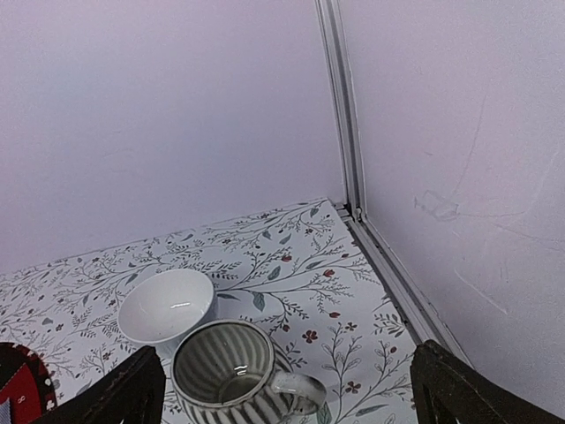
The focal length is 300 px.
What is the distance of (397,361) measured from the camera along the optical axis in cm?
25.2

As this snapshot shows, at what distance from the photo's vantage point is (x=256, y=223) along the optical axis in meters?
0.548

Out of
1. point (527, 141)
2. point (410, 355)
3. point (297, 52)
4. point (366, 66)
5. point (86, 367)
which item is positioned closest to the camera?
point (527, 141)

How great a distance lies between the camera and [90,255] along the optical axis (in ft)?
1.834

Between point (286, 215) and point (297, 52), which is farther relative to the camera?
point (286, 215)

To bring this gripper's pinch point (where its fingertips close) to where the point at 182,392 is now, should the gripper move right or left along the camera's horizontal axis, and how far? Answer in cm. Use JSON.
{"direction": "left", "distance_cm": 7.7}

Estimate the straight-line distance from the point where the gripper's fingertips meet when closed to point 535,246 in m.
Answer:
0.191

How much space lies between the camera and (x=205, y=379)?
0.228m

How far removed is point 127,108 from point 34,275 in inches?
17.85

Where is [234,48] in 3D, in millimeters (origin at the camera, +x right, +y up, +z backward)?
(-83, 269, -447)

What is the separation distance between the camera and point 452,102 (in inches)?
8.91

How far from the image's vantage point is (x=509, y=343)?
0.632 feet

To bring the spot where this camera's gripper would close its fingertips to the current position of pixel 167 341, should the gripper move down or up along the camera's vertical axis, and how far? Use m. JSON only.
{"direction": "down", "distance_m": 0.070}

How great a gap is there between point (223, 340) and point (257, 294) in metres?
0.138

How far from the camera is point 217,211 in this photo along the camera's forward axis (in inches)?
22.54

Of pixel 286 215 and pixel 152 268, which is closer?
pixel 152 268

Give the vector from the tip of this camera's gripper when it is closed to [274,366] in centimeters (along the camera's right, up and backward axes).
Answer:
(-0.9, -6.1, -10.6)

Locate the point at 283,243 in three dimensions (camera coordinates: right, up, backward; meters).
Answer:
(0.000, -0.053, -0.477)

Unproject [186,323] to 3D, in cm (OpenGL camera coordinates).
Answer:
(-11.4, -13.3, -32.5)

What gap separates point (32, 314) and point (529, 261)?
27.75 inches

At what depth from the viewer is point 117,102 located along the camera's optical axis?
454 mm

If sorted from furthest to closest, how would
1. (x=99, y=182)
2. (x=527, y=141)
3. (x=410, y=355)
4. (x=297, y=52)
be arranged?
1. (x=99, y=182)
2. (x=297, y=52)
3. (x=410, y=355)
4. (x=527, y=141)

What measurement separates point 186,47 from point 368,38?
0.292 metres

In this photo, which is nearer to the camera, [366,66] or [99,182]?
[366,66]

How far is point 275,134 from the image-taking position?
0.523 meters

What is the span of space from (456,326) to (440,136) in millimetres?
209

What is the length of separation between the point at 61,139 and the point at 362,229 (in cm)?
60.4
